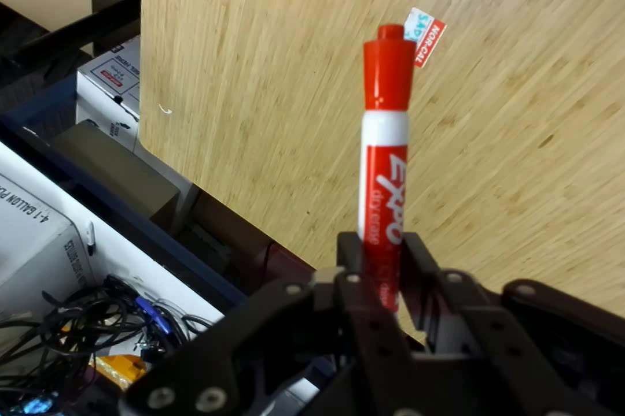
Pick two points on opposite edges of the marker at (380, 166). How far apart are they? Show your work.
Physical size ≈ 1.6 cm
Edge pixels: (360, 165), (406, 169)
Size in the image = √((406 − 360)² + (169 − 165)²) = 46 px
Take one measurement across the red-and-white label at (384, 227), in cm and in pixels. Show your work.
Physical size ≈ 1.4 cm
Edge pixels: (365, 227), (402, 228)
Size in the image = √((402 − 365)² + (228 − 227)²) = 37 px
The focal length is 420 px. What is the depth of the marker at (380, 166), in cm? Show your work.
Distance = focal length × physical size ÷ size in the image = 420 × 1.6 ÷ 46 = 14.6 cm
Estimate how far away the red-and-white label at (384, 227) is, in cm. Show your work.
Distance = focal length × physical size ÷ size in the image = 420 × 1.4 ÷ 37 = 15.9 cm
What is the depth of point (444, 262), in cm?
61.7
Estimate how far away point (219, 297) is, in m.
0.82
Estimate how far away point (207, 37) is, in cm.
56.0
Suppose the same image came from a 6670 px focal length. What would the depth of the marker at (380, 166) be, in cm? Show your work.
Distance = focal length × physical size ÷ size in the image = 6670 × 1.6 ÷ 46 = 232.0 cm
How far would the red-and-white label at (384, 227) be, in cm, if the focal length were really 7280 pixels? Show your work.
Distance = focal length × physical size ÷ size in the image = 7280 × 1.4 ÷ 37 = 275.5 cm
